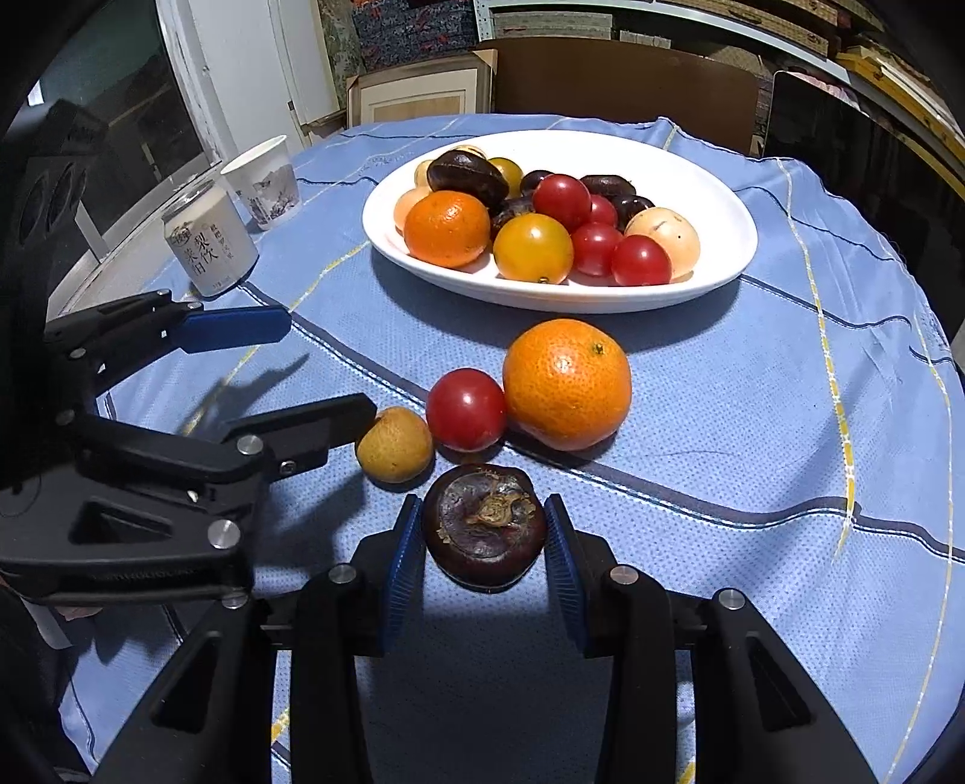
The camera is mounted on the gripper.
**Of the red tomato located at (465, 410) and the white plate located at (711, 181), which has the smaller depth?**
red tomato

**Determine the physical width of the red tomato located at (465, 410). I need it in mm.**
28

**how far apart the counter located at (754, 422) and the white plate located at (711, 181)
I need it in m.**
0.20

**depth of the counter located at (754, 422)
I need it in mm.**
135

